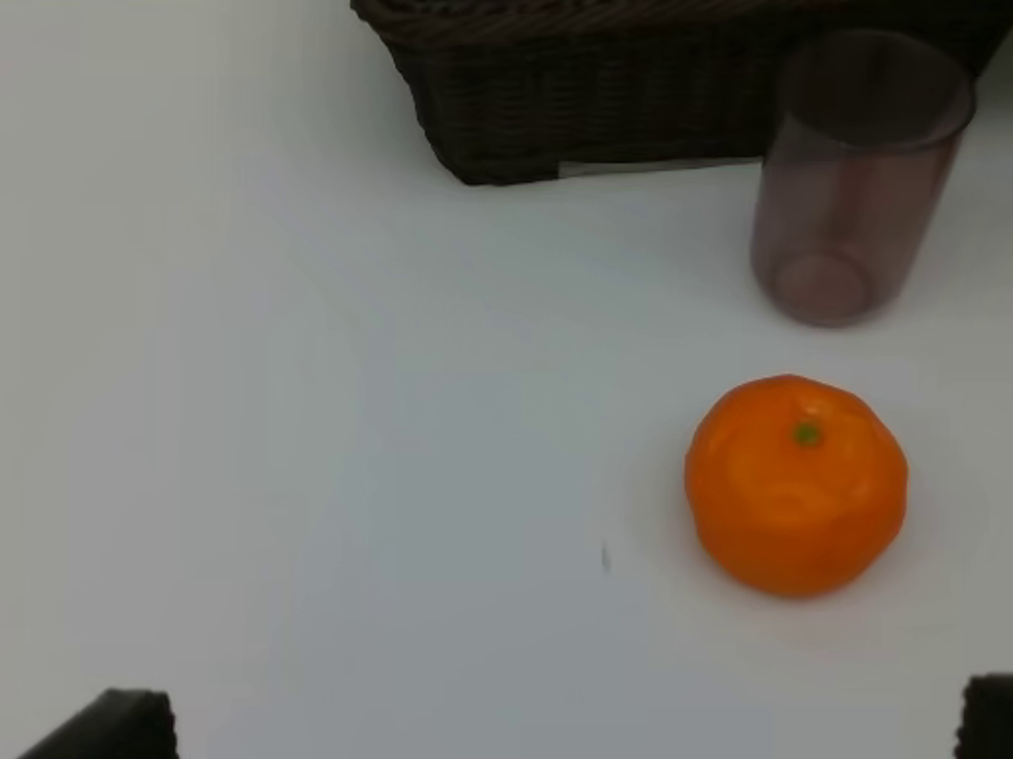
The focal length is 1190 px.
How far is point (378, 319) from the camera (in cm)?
50.4
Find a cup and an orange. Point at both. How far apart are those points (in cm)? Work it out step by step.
Cup: at (856, 175), depth ≈ 42.9 cm
Orange: at (797, 484), depth ≈ 39.2 cm
Difference across the image ≈ 11.2 cm
Depth difference = 42.9 - 39.2 = 3.7 cm
Total distance = sqrt(difference across the image^2 + depth difference^2) = sqrt(11.2^2 + 3.7^2) = 11.8 cm
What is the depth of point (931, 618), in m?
0.419
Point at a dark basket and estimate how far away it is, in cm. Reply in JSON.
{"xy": [679, 89], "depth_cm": 51.4}
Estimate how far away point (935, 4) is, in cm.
48.3
